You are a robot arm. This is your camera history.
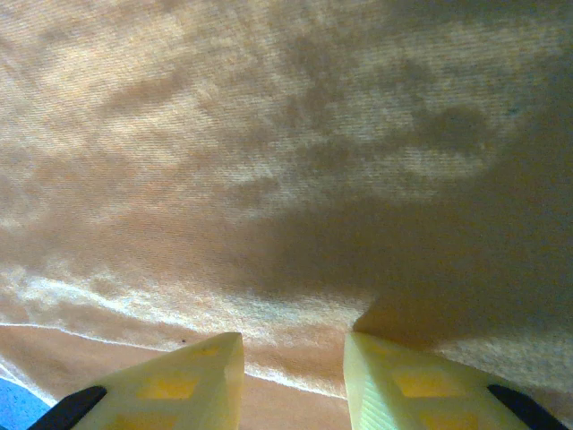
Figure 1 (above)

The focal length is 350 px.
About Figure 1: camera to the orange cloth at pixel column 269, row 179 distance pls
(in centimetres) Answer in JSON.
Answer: {"estimate_cm": 8.6}
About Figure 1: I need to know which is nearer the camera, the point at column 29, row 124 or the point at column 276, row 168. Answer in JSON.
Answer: {"estimate": "point at column 276, row 168"}
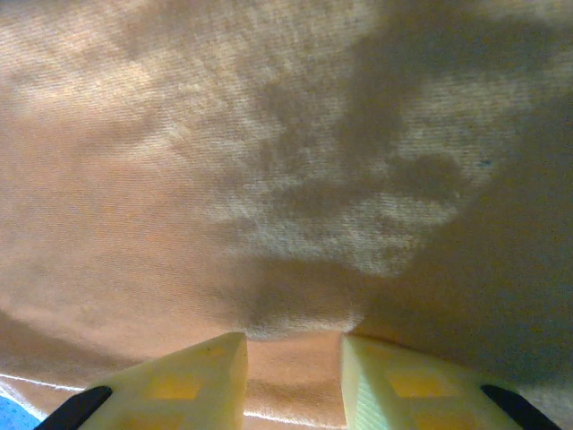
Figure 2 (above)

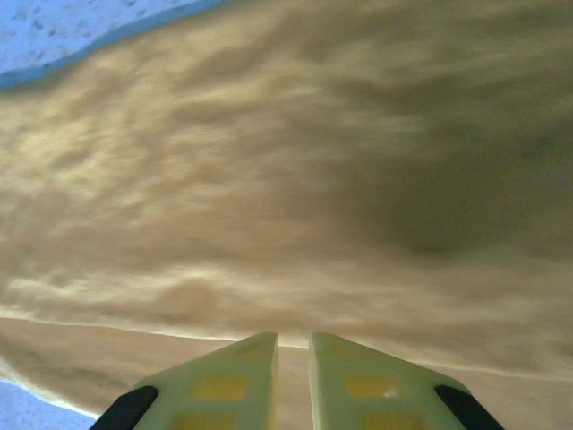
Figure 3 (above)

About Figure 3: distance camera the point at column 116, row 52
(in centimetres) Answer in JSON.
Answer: {"estimate_cm": 12.5}
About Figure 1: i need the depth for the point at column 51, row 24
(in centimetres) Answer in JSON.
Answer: {"estimate_cm": 8.5}
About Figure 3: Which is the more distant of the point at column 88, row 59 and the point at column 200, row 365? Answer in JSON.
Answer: {"estimate": "point at column 88, row 59"}
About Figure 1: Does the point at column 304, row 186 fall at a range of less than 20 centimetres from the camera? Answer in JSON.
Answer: {"estimate": true}
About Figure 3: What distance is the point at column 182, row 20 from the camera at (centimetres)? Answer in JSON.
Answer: {"estimate_cm": 11.0}
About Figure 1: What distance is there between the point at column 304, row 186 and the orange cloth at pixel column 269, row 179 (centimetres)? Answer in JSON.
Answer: {"estimate_cm": 0.9}
